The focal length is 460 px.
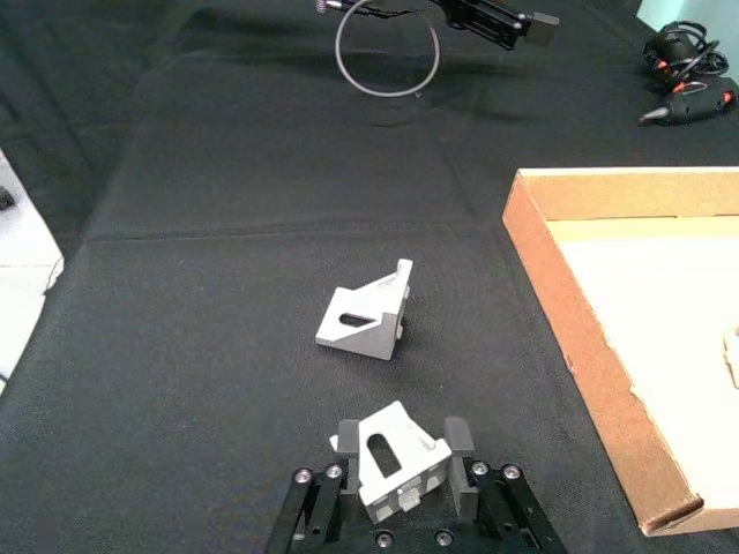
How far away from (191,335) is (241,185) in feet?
0.42

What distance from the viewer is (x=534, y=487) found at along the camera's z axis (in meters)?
0.20

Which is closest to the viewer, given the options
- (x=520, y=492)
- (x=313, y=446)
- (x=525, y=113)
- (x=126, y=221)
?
(x=520, y=492)

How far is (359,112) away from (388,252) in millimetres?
172

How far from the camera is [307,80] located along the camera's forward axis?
430 mm

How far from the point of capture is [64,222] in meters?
1.07

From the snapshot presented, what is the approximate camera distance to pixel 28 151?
0.94m

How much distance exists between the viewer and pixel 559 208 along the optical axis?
0.999ft

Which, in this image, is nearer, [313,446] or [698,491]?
[698,491]

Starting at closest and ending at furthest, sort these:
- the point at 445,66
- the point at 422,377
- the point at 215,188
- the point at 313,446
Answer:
the point at 313,446
the point at 422,377
the point at 215,188
the point at 445,66

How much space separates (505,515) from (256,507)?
0.349 feet

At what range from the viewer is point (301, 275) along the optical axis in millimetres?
268

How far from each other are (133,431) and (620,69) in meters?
0.57

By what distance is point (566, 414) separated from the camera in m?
0.22

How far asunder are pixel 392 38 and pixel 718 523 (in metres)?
0.50

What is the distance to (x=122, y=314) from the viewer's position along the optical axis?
0.793 feet

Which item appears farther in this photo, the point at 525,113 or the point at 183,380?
the point at 525,113

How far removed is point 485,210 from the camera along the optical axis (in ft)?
1.04

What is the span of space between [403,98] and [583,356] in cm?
29.2

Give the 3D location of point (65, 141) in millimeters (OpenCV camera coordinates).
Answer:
(-636, -288, 945)

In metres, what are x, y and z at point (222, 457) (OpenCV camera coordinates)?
(-0.063, 0.078, 0.195)

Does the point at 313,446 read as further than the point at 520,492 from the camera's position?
Yes

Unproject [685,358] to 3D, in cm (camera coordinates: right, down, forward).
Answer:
(17.1, 4.3, 24.4)
